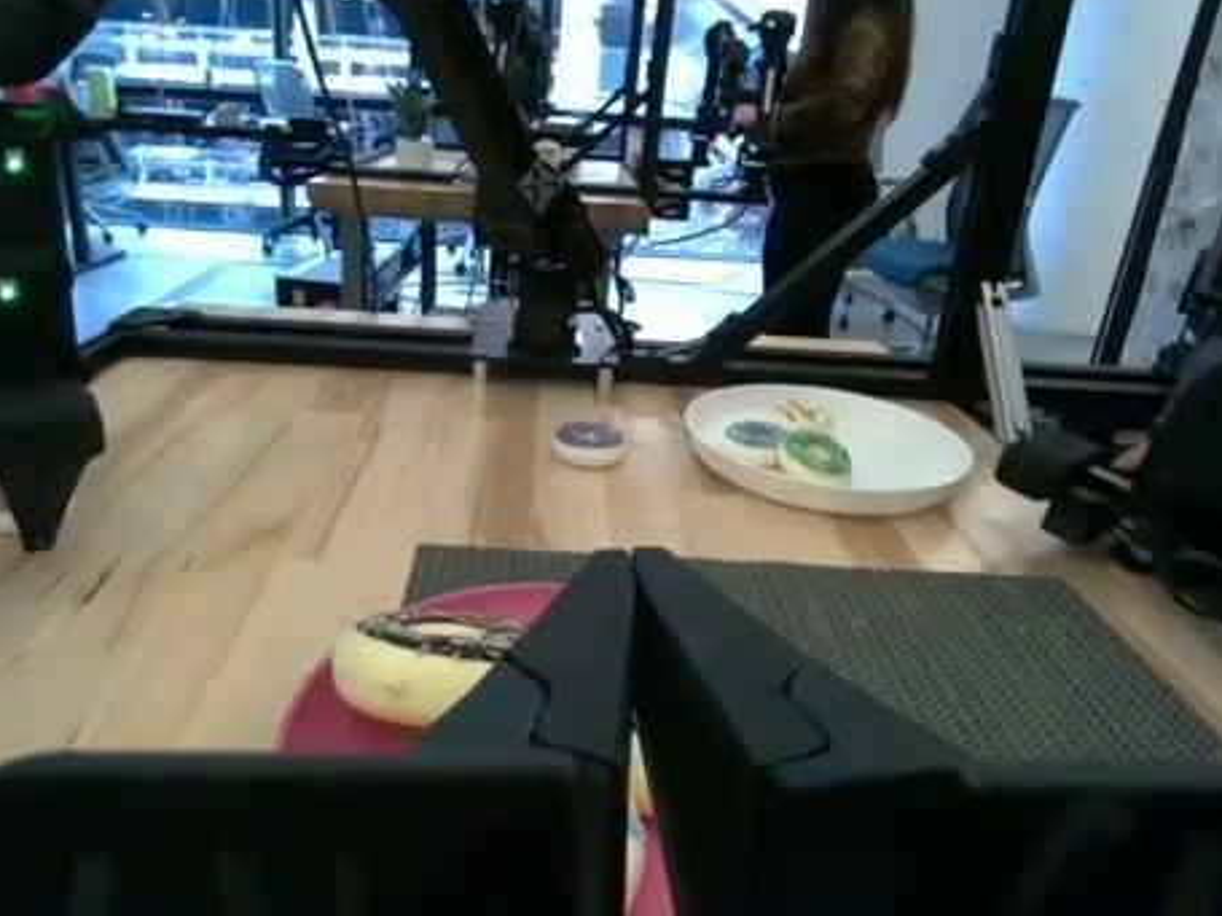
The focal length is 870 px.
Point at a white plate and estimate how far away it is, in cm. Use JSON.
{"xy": [911, 458], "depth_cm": 60.7}
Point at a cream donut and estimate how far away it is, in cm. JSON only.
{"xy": [409, 659], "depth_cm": 29.3}
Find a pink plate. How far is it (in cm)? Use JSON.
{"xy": [326, 726], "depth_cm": 31.0}
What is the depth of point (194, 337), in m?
0.763
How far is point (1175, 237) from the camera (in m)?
3.451
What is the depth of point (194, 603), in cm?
41.2
